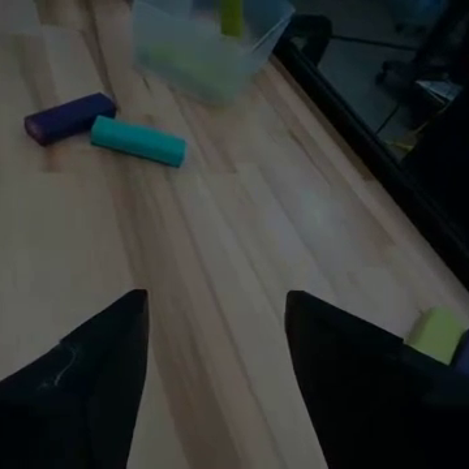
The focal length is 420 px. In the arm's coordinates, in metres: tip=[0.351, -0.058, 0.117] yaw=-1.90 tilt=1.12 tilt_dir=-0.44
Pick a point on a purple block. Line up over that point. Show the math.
Purple block: at (65, 119)
Going straight down, the gripper lands at: (136, 452)
Gap right in the image ~ -0.075 m
Gap up in the image ~ 0.230 m
Image right, in the arm's axes = (cos(yaw), sin(yaw)) = (cos(-1.90), sin(-1.90)) = (-0.323, -0.946)
Image up, in the arm's axes = (-sin(yaw), cos(yaw)) = (0.946, -0.323)
Move = gap right * image right + gap up * image up = -0.075 * (-0.323, -0.946) + 0.230 * (0.946, -0.323) = (0.242, -0.003) m
Target = tip + move = (0.351, -0.058) + (0.242, -0.003) = (0.593, -0.061) m
Length of the move = sqrt(0.242**2 + (-0.003)**2) = 0.242 m
Already lined up (within 0.02 m)? 0.242 >= 0.02, so no
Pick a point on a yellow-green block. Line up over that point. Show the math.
Yellow-green block: at (433, 339)
Going straight down, the gripper lands at: (136, 452)
Gap right in the image ~ 0.193 m
Gap up in the image ~ 0.080 m
Image right, in the arm's axes = (cos(yaw), sin(yaw)) = (cos(-1.90), sin(-1.90)) = (-0.323, -0.946)
Image up, in the arm's axes = (-sin(yaw), cos(yaw)) = (0.946, -0.323)
Move = gap right * image right + gap up * image up = 0.193 * (-0.323, -0.946) + 0.080 * (0.946, -0.323) = (0.013, -0.208) m
Target = tip + move = (0.351, -0.058) + (0.013, -0.208) = (0.364, -0.266) m
Length of the move = sqrt(0.013**2 + (-0.208)**2) = 0.208 m
Already lined up (within 0.02 m)? 0.208 >= 0.02, so no
